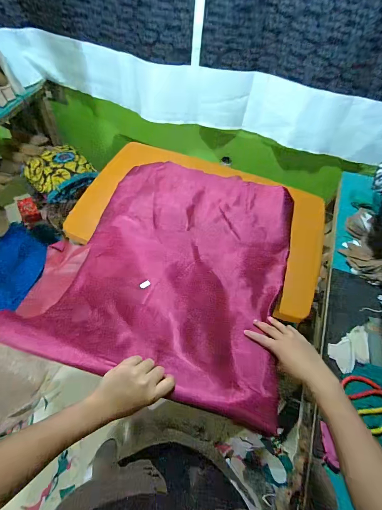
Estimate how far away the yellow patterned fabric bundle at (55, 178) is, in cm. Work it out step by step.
Endpoints: (35, 191), (84, 156)
True size ≈ 26.9 cm
Apparent size = √((84 − 35)² + (191 − 156)²) = 60 px
Focal length ≈ 270 px
Distance from the camera = focal length × true size / apparent size = 270 × 26.9 / 60 = 121.0 cm
